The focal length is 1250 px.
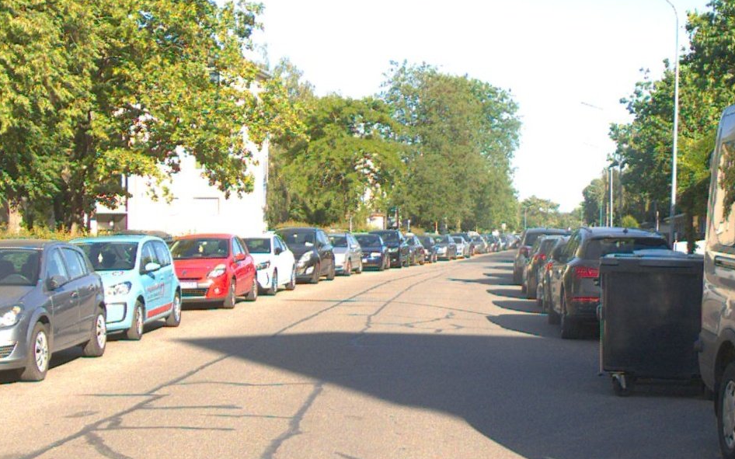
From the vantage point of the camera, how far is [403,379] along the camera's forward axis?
13.2m

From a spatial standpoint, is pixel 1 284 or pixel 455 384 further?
pixel 1 284

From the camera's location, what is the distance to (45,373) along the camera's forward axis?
530 inches

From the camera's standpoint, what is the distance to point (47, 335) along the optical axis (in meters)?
13.5

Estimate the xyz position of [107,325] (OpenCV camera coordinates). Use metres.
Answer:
(-3.36, 1.17, 16.22)

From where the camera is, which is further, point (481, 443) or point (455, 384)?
point (455, 384)

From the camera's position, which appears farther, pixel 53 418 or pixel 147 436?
pixel 53 418

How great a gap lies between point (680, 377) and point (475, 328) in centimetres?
853

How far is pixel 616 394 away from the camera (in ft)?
40.3

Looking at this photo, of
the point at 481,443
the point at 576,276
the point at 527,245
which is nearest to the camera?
the point at 481,443

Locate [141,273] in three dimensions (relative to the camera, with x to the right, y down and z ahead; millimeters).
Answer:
(-3368, 622, 18633)

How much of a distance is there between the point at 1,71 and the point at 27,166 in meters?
5.98

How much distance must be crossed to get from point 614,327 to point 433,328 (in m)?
8.14

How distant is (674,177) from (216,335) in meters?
22.9

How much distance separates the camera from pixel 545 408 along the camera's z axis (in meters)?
11.2

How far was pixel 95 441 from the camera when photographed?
9.52 m

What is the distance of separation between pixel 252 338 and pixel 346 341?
1677 mm

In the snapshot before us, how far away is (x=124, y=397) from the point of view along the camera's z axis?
39.6 feet

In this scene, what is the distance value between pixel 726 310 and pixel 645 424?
206 cm

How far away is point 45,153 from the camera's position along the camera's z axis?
3827cm

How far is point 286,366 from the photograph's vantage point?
14393mm

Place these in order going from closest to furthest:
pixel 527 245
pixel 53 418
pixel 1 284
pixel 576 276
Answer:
pixel 53 418 < pixel 1 284 < pixel 576 276 < pixel 527 245

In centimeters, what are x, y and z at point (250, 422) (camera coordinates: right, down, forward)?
(-95, 150, 1026)
